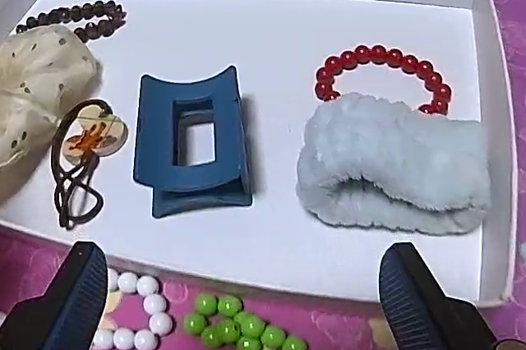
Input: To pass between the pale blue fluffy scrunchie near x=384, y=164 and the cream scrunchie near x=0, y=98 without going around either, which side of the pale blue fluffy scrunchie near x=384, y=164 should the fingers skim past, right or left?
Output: Left.
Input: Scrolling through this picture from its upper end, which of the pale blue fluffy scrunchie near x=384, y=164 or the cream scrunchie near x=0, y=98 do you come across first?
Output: The cream scrunchie.
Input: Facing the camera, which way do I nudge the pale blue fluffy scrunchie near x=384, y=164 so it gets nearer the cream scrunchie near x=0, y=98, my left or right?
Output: Right.
